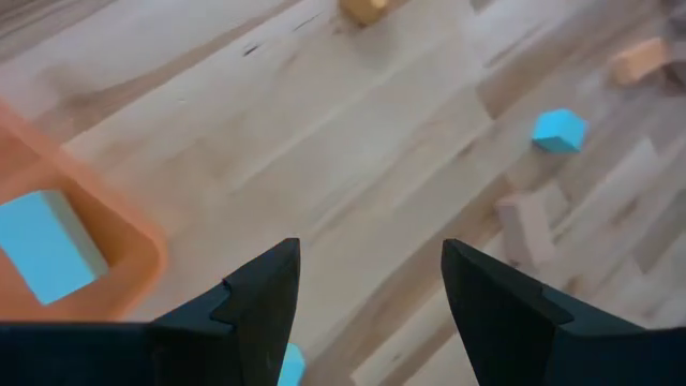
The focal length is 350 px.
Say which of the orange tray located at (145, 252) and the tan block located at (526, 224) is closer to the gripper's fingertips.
the orange tray
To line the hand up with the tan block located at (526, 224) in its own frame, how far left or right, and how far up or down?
15.5 cm right; 7.7 cm down
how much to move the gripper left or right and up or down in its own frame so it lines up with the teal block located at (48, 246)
18.0 cm left; 3.8 cm down
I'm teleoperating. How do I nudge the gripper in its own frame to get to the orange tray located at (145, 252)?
15.1 cm left; 6.4 cm down; 11.6 cm forward
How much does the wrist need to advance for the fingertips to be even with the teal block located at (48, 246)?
7.8 cm
